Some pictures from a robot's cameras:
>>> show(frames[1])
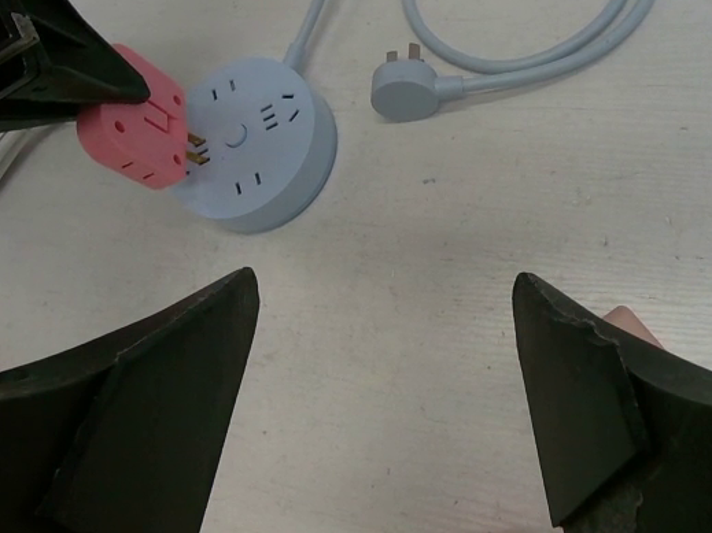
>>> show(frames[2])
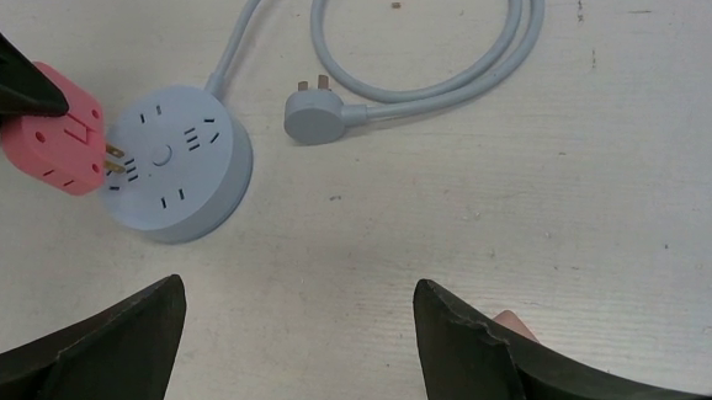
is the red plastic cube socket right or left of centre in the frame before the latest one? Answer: left
